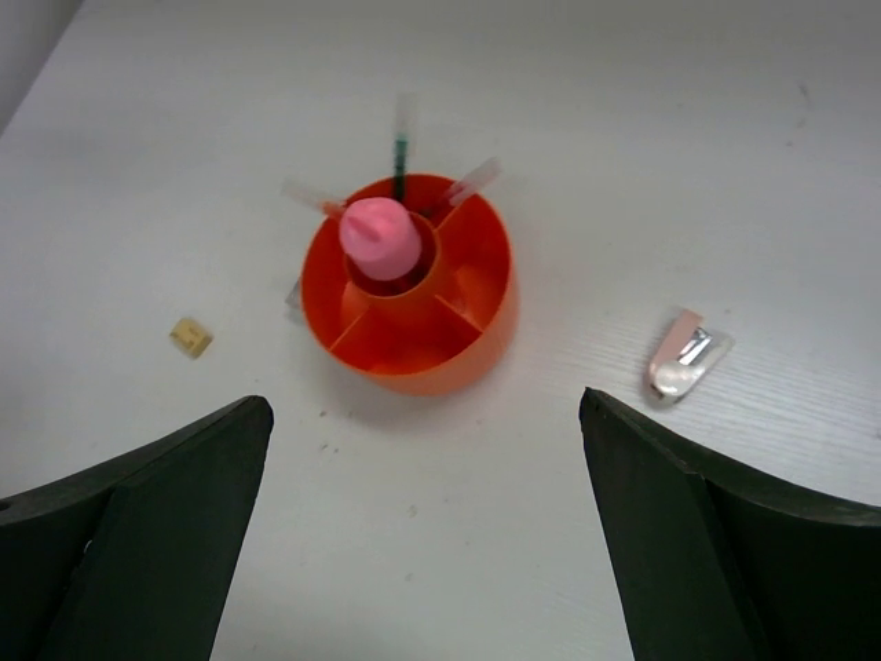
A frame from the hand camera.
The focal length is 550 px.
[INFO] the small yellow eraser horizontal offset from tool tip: Left: 218 mm
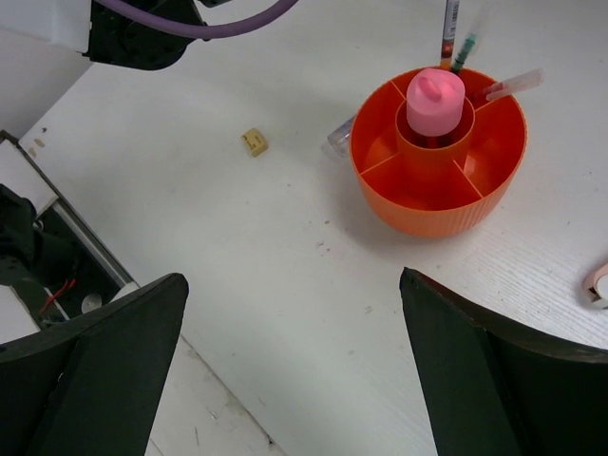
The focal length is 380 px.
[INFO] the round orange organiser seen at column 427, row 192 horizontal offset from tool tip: Right: 125 mm
